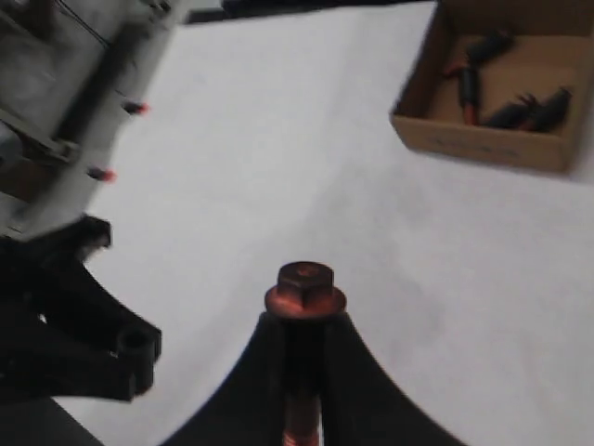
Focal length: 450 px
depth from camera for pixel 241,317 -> approx. 47.5 cm
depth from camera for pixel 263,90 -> approx. 59.6 cm
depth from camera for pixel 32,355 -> approx. 18.4 cm
